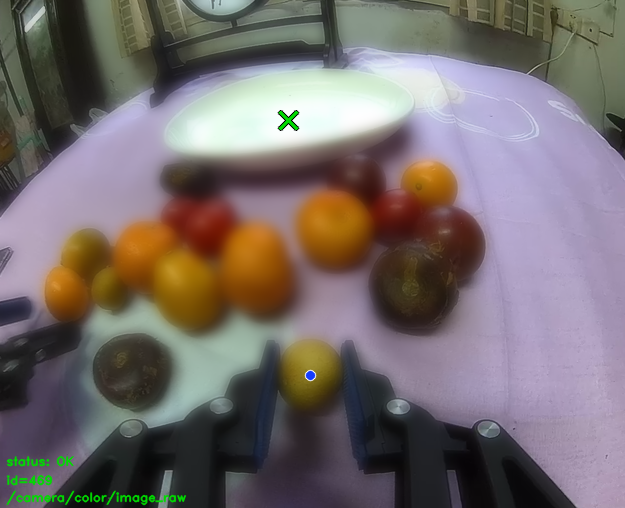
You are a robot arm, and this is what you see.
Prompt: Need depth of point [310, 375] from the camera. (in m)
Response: 0.105 m

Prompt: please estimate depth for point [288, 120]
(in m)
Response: 0.304 m

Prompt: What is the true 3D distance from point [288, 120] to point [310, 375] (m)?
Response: 0.276 m

